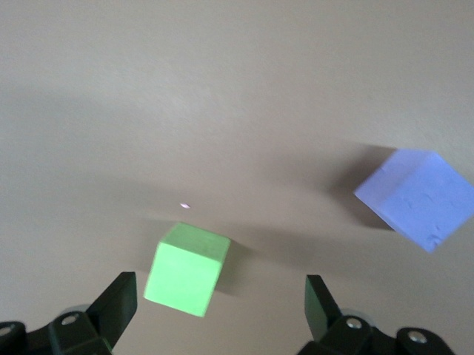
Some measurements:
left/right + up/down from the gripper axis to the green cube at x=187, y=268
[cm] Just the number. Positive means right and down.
(-3.6, 2.4)
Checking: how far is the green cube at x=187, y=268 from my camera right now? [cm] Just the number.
25.5
